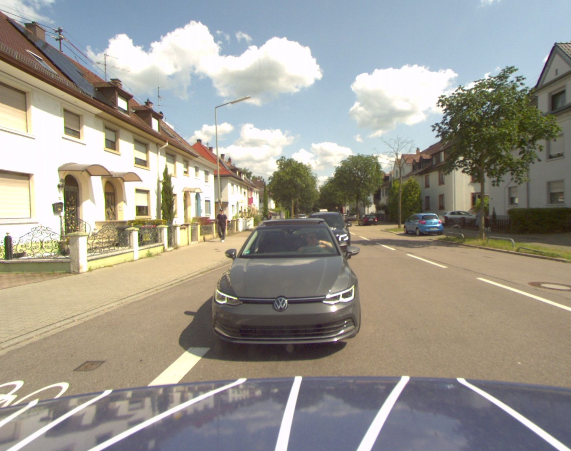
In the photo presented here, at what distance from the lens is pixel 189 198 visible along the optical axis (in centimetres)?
2633

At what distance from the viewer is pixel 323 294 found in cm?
343

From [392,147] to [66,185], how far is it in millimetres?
22069

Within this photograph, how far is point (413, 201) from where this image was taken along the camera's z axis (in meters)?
36.3

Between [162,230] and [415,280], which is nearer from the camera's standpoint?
[415,280]

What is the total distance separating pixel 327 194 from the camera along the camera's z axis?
6396 cm

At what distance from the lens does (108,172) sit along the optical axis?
15553mm

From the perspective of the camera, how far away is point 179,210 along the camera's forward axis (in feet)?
78.9

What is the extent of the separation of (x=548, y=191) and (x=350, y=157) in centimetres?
2999

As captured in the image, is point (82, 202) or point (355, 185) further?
point (355, 185)

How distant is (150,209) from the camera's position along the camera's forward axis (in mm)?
19711

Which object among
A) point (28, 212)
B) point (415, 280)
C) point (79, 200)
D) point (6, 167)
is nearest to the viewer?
point (415, 280)

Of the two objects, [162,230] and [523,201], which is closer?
[162,230]

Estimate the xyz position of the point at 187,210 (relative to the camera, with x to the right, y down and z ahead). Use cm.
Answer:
(-795, -126, 2634)

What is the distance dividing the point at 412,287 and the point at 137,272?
289 inches

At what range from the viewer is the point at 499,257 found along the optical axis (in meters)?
11.2

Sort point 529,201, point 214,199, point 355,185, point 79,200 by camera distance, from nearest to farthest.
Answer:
1. point 79,200
2. point 529,201
3. point 214,199
4. point 355,185

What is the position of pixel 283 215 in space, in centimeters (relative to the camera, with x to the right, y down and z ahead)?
(-40, -236, 7077)

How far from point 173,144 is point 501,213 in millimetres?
26570

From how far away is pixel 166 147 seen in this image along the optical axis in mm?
20609

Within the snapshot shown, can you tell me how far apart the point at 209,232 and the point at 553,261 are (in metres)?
15.4

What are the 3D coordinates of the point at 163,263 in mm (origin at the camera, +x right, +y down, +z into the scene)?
(-3962, 1233, 10557)

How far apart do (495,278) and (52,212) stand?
14581 mm
